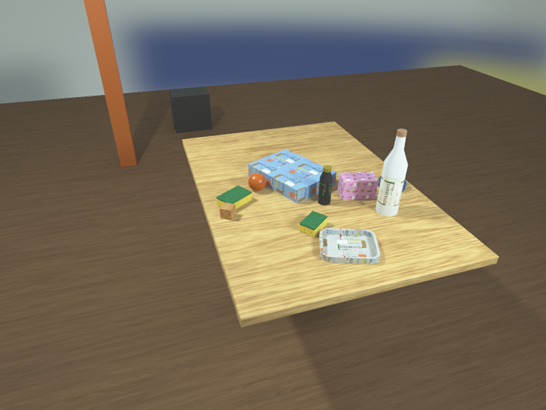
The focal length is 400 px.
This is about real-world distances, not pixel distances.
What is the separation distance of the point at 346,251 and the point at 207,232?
5.128 ft

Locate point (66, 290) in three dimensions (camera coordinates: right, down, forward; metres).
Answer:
(-1.139, 0.469, 2.182)

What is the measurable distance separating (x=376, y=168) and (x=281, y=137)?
1.655ft

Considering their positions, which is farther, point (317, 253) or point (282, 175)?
point (282, 175)

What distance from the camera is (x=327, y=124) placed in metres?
2.079

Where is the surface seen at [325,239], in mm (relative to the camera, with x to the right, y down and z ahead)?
(166, 110, 1259)

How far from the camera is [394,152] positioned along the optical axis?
4.178 feet

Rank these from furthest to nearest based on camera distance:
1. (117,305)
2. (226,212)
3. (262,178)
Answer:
(117,305), (262,178), (226,212)

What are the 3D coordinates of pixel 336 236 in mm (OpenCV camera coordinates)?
(205, 102, 1271)

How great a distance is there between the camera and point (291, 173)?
1.513m

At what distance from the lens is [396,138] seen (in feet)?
4.112

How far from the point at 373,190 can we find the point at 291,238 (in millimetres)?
391

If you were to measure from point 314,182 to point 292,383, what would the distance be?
906 millimetres

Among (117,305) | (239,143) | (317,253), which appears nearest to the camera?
(317,253)

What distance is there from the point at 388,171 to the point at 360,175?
0.569 ft

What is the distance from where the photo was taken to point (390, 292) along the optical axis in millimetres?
2190

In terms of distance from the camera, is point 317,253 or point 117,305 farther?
point 117,305

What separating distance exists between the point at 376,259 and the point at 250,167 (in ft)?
2.121

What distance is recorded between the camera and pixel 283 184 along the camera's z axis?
1457 millimetres

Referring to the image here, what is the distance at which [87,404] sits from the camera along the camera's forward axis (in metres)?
1.642

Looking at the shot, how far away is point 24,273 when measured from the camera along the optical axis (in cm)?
228.7

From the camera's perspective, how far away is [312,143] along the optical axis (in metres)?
1.882

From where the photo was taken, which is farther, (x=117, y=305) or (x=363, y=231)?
(x=117, y=305)
